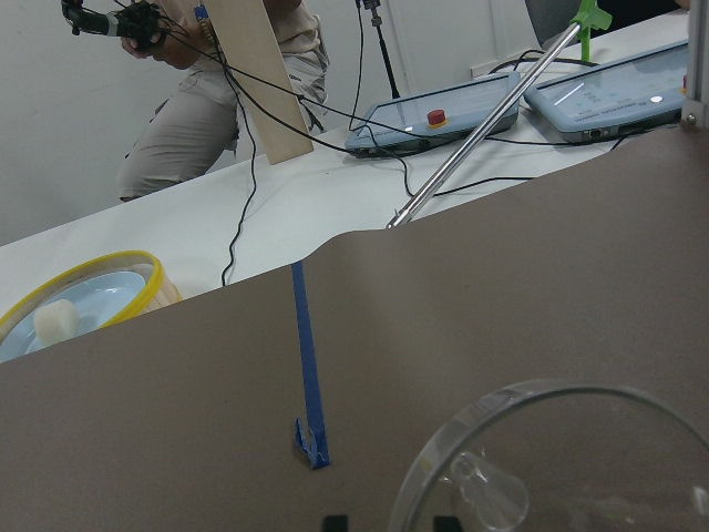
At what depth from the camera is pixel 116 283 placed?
68.7 cm

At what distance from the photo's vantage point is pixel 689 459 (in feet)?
0.734

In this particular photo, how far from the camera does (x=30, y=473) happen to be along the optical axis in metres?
0.334

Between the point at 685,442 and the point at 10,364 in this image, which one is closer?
the point at 685,442

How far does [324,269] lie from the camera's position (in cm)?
43.6

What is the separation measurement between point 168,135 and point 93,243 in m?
0.447

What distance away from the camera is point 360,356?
0.335 meters

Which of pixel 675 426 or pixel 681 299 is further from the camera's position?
pixel 681 299

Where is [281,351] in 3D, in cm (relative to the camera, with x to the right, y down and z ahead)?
(-5.1, 5.8, 36.2)

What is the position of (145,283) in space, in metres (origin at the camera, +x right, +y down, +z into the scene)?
(-0.268, 0.018, 0.659)

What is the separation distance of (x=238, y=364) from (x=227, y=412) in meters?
0.045

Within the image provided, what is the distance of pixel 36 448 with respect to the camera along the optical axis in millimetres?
355

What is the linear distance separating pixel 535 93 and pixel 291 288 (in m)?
0.603

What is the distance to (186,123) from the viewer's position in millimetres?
1316

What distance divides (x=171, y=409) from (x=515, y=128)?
677mm

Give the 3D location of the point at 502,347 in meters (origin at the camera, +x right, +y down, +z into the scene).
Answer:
(0.087, 0.046, 0.305)

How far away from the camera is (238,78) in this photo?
900mm

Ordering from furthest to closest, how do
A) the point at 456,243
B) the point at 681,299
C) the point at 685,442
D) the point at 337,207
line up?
the point at 337,207 > the point at 456,243 > the point at 681,299 > the point at 685,442

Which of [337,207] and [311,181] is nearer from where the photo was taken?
[337,207]

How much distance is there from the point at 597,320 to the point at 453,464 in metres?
0.123

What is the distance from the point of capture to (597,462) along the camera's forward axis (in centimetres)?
23.4

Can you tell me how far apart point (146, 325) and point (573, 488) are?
1.174ft

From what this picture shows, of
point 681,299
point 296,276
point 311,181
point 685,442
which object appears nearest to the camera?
point 685,442
